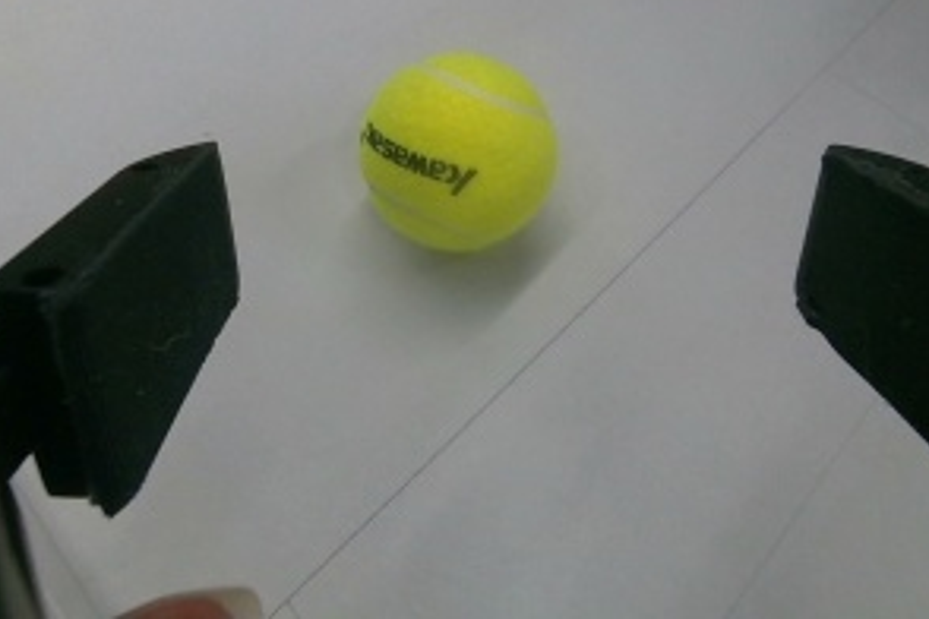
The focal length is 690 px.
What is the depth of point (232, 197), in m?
0.258
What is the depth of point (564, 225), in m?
0.261
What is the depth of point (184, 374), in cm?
8.6
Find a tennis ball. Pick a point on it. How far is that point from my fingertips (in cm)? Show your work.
Where the fingertips would meet: pixel (504, 210), depth ~ 10.8 cm
Tennis ball: pixel (456, 127), depth ~ 20.4 cm
Forward = object depth - fingertip depth = 20.4 - 10.8 = 9.6 cm
Right of the fingertips ~ -1.0 cm
Down from the fingertips ~ -2.9 cm
Straight-line distance = sqrt(forward**2 + right**2 + down**2) = sqrt(9.6**2 + (-1.0)**2 + (-2.9)**2) = 10.1 cm
